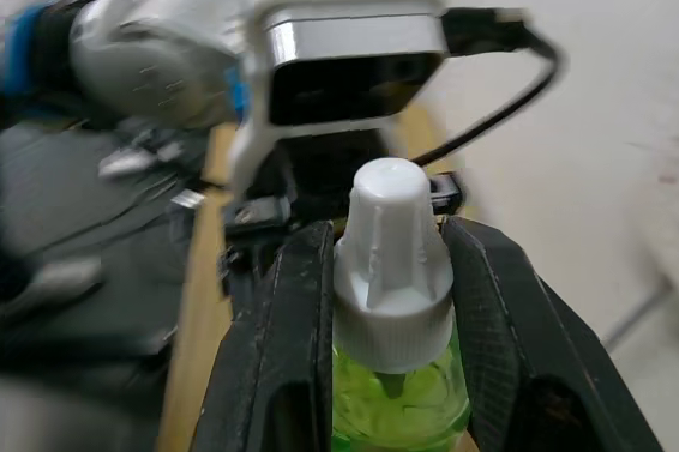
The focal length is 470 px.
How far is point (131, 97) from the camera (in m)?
0.247
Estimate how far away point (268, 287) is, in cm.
7.5
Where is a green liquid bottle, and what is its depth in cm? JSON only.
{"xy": [418, 367], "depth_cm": 9.5}
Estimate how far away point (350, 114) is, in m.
0.159
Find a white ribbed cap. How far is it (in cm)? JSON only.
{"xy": [391, 255], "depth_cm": 8.5}
